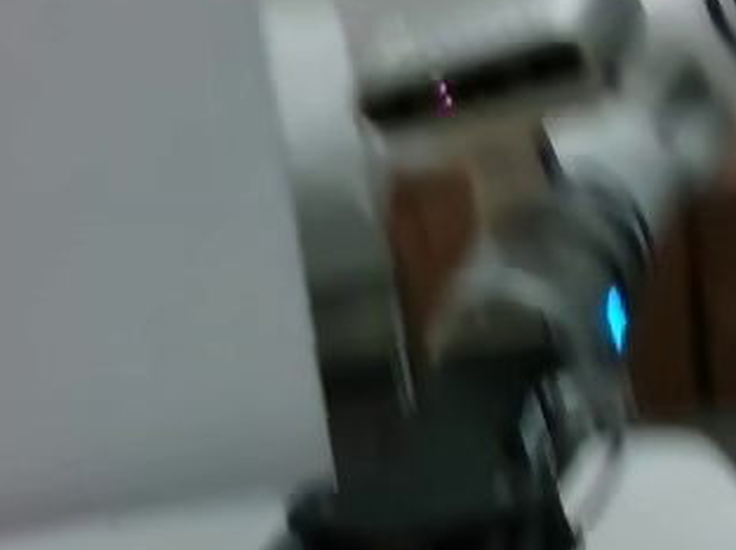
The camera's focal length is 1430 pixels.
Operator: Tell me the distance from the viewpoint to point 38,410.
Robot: 79.4 centimetres.
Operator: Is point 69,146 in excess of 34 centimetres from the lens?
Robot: Yes.
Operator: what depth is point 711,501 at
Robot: 64.8 centimetres.
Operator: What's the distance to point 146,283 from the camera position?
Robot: 78.3 centimetres.
